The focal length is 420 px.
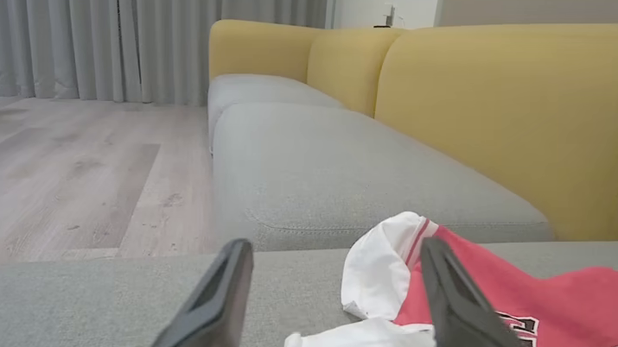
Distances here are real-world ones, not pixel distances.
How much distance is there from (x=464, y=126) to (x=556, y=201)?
36.5 cm

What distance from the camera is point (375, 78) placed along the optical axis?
1725 millimetres

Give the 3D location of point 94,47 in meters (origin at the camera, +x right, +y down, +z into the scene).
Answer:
(-1.577, -0.928, 3.315)

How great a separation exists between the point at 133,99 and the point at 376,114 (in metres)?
2.460

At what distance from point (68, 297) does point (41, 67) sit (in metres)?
3.524

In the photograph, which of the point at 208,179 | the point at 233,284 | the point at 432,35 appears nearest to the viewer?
the point at 233,284

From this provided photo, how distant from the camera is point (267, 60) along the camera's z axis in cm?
279.8

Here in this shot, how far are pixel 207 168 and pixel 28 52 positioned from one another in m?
2.192

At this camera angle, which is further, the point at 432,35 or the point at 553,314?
the point at 432,35

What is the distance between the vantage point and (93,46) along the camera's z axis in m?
3.310

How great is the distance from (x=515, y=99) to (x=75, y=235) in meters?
1.208

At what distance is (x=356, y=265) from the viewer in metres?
0.349

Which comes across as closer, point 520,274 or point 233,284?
point 233,284

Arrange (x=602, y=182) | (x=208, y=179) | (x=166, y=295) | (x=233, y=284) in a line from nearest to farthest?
(x=233, y=284) < (x=166, y=295) < (x=602, y=182) < (x=208, y=179)

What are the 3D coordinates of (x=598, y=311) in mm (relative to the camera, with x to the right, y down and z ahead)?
(240, 113, 321)

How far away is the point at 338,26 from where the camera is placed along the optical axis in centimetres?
326.3

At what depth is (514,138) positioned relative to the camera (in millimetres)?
896

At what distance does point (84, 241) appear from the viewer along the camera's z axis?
120.1cm

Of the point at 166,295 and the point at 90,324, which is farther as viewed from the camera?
the point at 166,295

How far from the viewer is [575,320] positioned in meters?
0.287

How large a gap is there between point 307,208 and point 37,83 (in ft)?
11.114

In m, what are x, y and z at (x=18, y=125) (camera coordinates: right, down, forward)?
(-1.597, -0.260, 2.434)

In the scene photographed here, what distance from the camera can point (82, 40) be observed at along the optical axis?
3.287m
